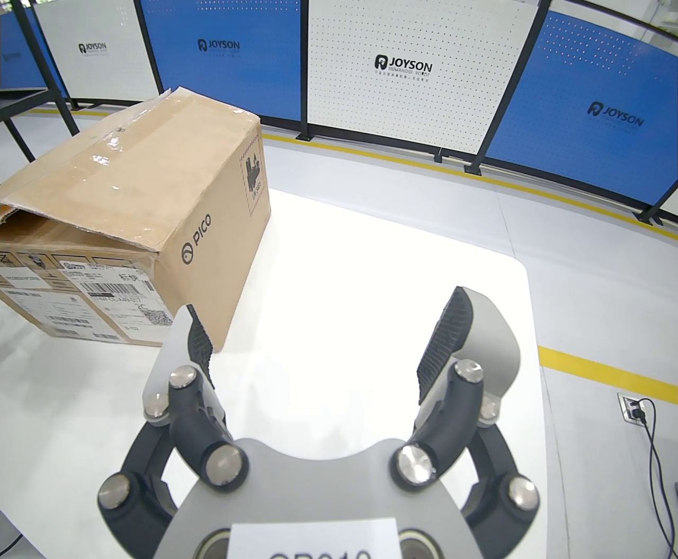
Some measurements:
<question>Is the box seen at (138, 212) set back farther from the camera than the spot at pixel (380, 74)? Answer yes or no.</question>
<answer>No</answer>
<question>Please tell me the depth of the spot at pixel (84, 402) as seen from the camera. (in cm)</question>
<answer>27.2</answer>
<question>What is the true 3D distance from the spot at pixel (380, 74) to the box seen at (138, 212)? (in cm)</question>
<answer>218.1</answer>
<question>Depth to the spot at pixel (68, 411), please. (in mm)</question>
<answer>264</answer>
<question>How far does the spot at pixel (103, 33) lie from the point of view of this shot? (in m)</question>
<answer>1.891</answer>
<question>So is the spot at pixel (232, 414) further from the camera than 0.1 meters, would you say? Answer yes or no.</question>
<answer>Yes</answer>
